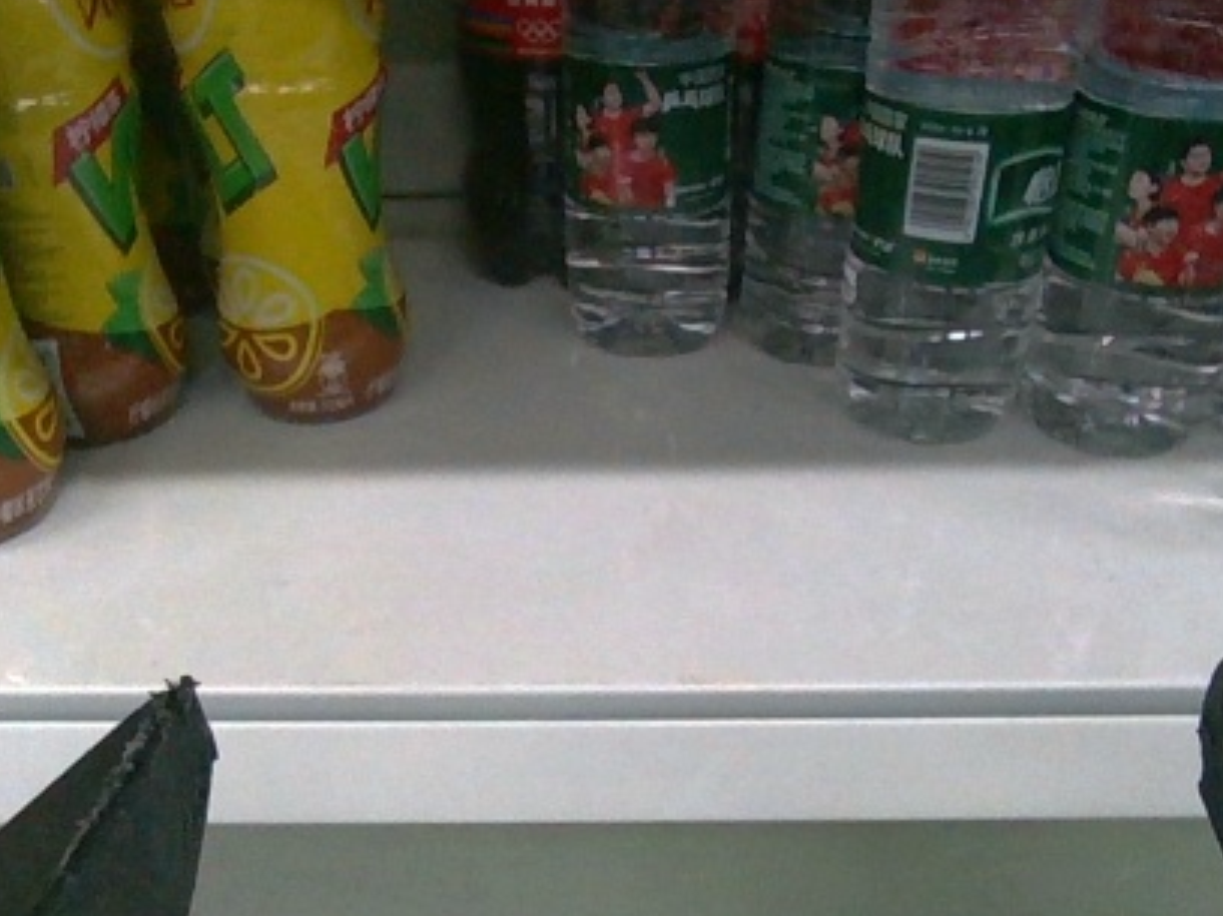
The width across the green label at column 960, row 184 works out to 5.9 cm.
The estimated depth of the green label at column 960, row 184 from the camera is 37.0 cm.
